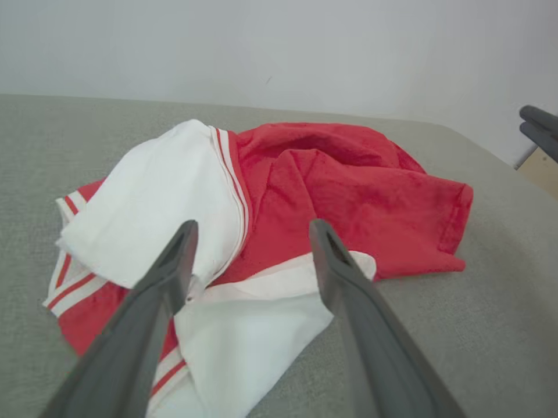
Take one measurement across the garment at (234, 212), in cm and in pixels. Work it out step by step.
Physical size ≈ 17.1 cm
Endpoints: (176, 126), (316, 334)
Size in the image = √((316 - 176)² + (334 - 126)²) = 251 px
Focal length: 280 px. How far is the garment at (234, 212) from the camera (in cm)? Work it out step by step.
Depth = focal length × physical size / size in the image = 280 × 17.1 / 251 = 19.1 cm
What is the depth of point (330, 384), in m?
0.167
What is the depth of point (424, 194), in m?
0.263
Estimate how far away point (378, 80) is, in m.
0.698
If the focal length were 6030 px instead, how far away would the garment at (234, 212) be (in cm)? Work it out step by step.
Depth = focal length × physical size / size in the image = 6030 × 17.1 / 251 = 410.8 cm
